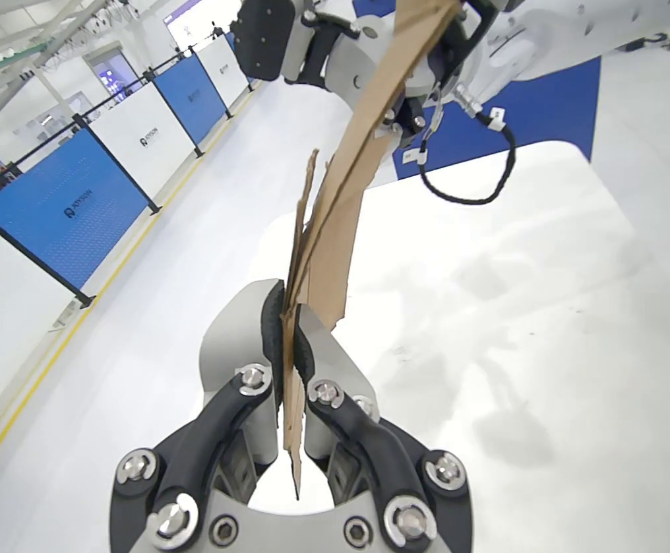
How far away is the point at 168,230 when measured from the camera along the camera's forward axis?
9.783 ft

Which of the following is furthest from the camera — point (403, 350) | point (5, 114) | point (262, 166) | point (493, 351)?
point (5, 114)

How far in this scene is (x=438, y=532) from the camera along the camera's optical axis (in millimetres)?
59

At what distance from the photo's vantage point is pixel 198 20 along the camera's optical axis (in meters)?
5.367

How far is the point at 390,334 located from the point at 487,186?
31.8 cm

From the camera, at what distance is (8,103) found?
13.345ft

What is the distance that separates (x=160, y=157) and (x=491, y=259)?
4207 millimetres

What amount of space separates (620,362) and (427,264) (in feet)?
0.806

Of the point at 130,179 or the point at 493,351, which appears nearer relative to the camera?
the point at 493,351

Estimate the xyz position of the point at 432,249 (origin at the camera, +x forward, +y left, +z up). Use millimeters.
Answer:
(511, -147, 39)

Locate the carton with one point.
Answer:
(332, 245)

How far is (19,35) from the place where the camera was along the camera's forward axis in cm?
426.5

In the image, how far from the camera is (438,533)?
5.9 cm

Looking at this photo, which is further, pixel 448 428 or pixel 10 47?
pixel 10 47

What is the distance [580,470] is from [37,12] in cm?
791.7

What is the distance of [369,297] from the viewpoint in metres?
0.485

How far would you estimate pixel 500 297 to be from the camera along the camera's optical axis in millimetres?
413

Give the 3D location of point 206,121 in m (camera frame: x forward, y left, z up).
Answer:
(4.457, 1.822, 2.213)
